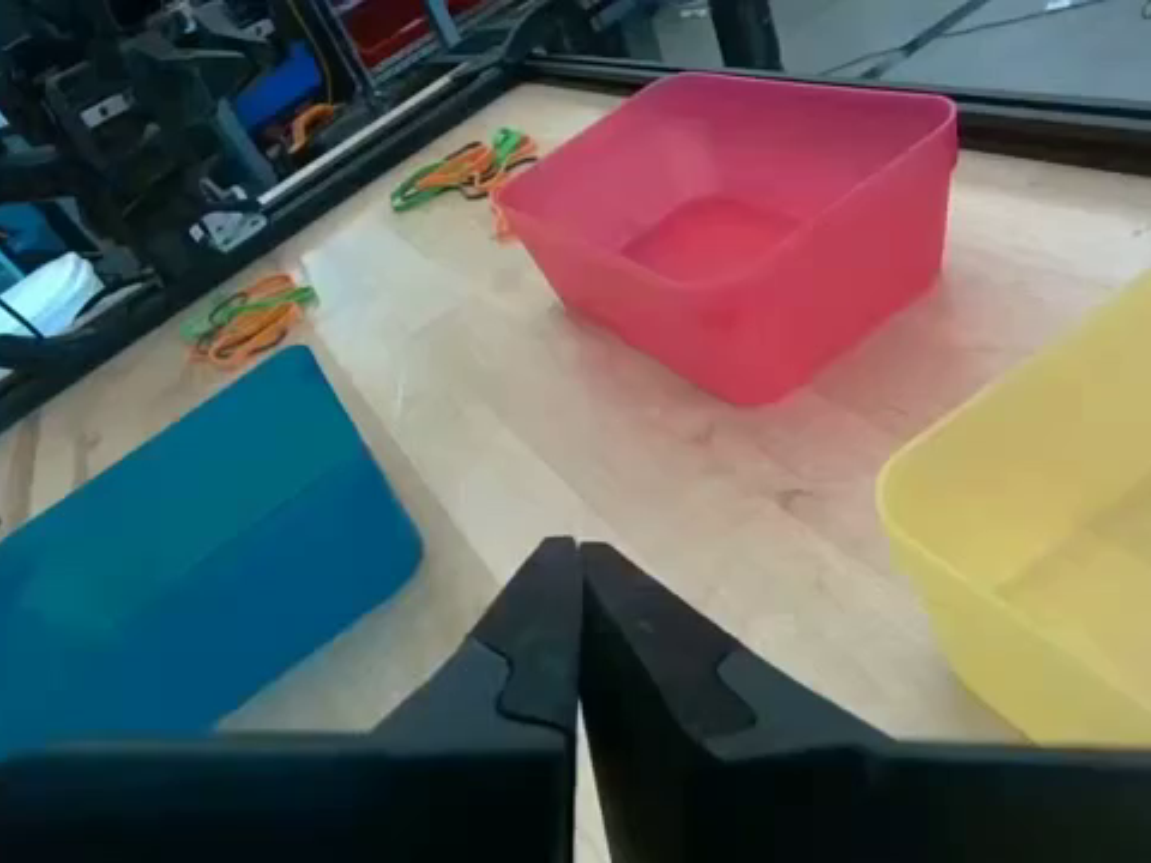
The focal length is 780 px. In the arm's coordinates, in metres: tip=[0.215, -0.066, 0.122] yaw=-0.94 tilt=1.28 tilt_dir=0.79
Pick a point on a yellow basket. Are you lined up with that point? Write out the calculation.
Yellow basket: pixel (1077, 499)
Spot straight below the gripper: below the picture
Offset right in the picture ~ 0.101 m
Offset up in the picture ~ 0.082 m
Picture right, in the arm's axes = (cos(yaw), sin(yaw)) = (cos(-0.94), sin(-0.94)) = (0.590, -0.808)
Picture up, in the arm's axes = (-sin(yaw), cos(yaw)) = (0.808, 0.590)
Move = offset right * picture right + offset up * picture up = 0.101 * (0.590, -0.808) + 0.082 * (0.808, 0.590) = (0.126, -0.033) m
Goal = tip + move = (0.215, -0.066) + (0.126, -0.033) = (0.341, -0.099) m
Length of the move = sqrt(0.126**2 + (-0.033)**2) = 0.130 m
Lined up (within 0.02 m)? 0.130 >= 0.02, so no
